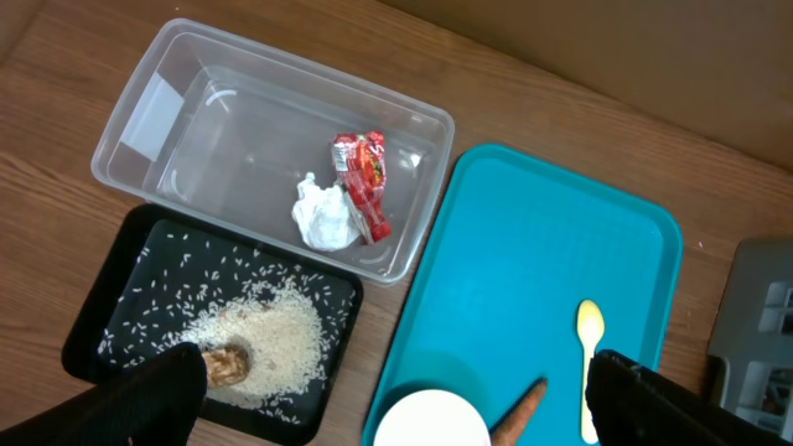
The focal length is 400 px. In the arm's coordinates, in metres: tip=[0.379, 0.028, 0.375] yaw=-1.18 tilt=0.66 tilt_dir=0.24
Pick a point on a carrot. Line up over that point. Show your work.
Carrot: at (513, 423)
Going straight down, the gripper lands at: (359, 316)
Gap right in the picture: about 0.173 m
Gap up in the picture: about -0.115 m
Picture right, in the arm's axes = (cos(yaw), sin(yaw)) = (cos(-1.18), sin(-1.18)) = (0.381, -0.925)
Picture up, in the arm's axes = (-sin(yaw), cos(yaw)) = (0.925, 0.381)
Move = gap right * picture right + gap up * picture up = 0.173 * (0.381, -0.925) + (-0.115) * (0.925, 0.381) = (-0.040, -0.204) m
Goal = tip + move = (0.379, 0.028) + (-0.040, -0.204) = (0.339, -0.176) m
Distance to move = sqrt((-0.040)^2 + (-0.204)^2) = 0.208 m
Already lined up (within 0.02 m)? 0.208 >= 0.02, so no
